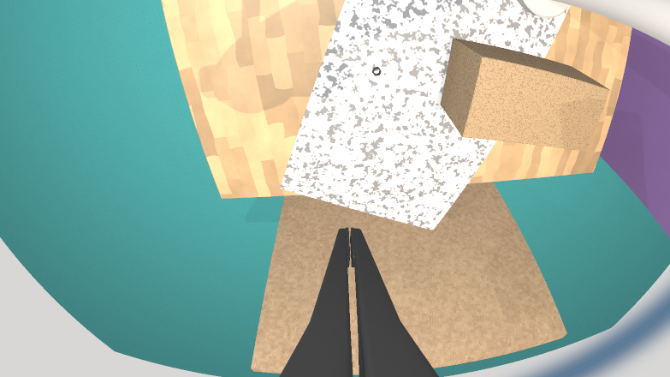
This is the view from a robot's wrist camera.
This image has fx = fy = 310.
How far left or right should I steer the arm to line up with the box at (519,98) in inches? right 7.5
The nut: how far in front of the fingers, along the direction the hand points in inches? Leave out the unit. 10.3
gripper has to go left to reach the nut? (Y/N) N.
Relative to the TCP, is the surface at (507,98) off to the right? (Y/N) Y.
